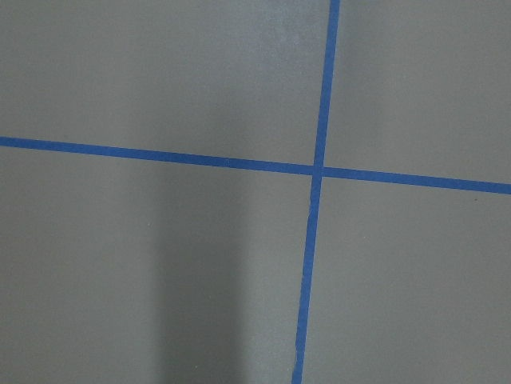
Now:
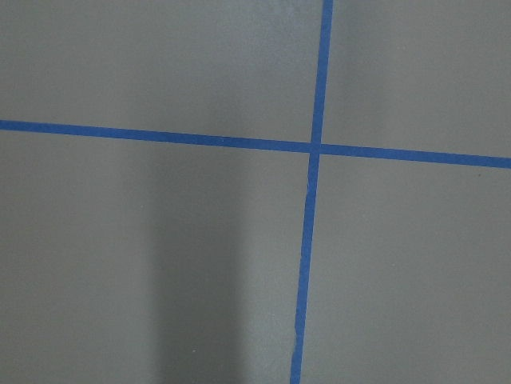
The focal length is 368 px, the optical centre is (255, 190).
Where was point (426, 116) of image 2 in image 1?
[425, 142]
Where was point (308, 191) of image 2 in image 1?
[310, 212]
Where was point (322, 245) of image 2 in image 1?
[323, 265]
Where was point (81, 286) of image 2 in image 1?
[87, 301]
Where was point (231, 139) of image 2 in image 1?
[237, 161]
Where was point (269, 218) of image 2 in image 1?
[272, 237]
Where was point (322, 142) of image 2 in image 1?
[325, 165]
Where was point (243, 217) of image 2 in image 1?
[247, 236]
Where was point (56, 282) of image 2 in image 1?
[62, 297]
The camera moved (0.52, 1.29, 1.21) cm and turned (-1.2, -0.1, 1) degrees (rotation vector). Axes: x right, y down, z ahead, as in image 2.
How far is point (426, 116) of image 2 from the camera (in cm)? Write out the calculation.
In image 1: (425, 142)
Lens distortion: small
Corrected for the turn = (425, 142) rotated by (1.2, 0.1, -1) degrees = (425, 131)
Shift in y = 131 - 116 = 15 px
Pixels from centre = 131 - 190 = -59 px
Depth = (focal length * move down - pixels from centre * move ahead) / shift = (368 * 1.29 - (-59) * 1.21) / 15 = (474.72 - (-71.39)) / 15 = 546.11 / 15 = 36.4 cm
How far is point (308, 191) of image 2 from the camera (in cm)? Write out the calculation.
In image 1: (310, 212)
Lens distortion: small
Corrected for the turn = (310, 212) rotated by (1.2, 0.1, -1) degrees = (311, 203)
Shift in y = 203 - 191 = 12 px
Pixels from centre = 203 - 190 = 13 px
Depth = (focal length * move down - pixels from centre * move ahead) / shift = (368 * 1.29 - 13 * 1.21) / 12 = (474.72 - 15.73) / 12 = 458.99 / 12 = 38.2 cm
